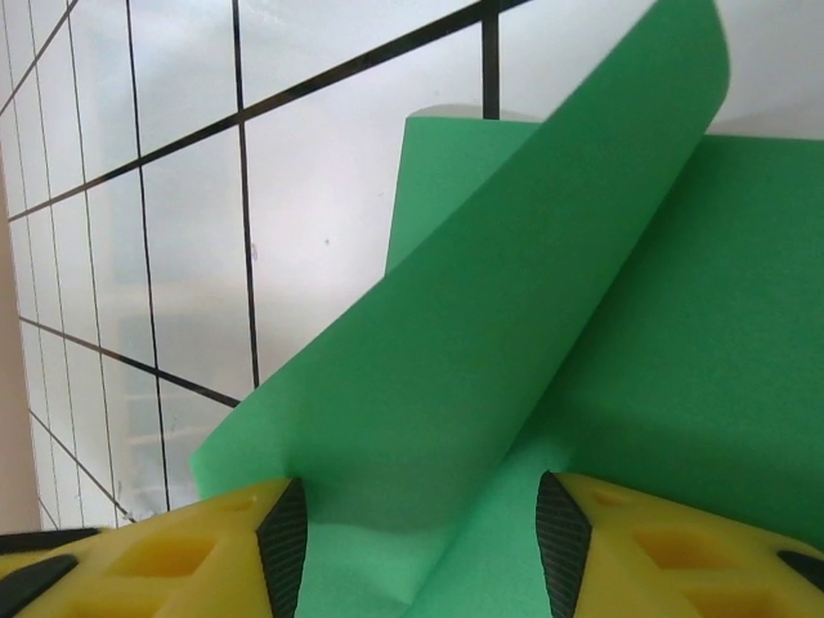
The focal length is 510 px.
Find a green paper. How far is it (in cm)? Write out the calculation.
Position in the image: (395, 412)
Edges: (310, 520), (720, 101)
Apparent size = √((720 - 310)² + (520 - 101)²) = 586 px
Actual size ≈ 9.7 cm
Depth = focal length · actual size / apparent size = 510 · 9.7 / 586 = 8.4 cm
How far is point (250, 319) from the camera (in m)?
0.175
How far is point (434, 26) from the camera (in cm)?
10.6
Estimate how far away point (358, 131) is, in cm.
12.6
